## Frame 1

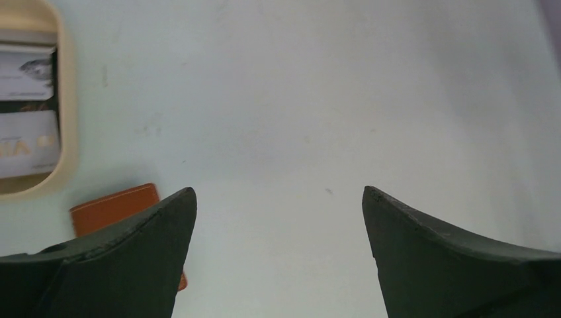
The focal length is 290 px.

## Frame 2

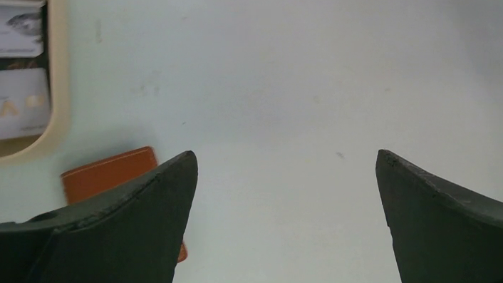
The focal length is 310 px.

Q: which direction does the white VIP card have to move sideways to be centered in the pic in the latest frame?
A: right
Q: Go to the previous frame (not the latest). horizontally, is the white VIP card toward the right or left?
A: left
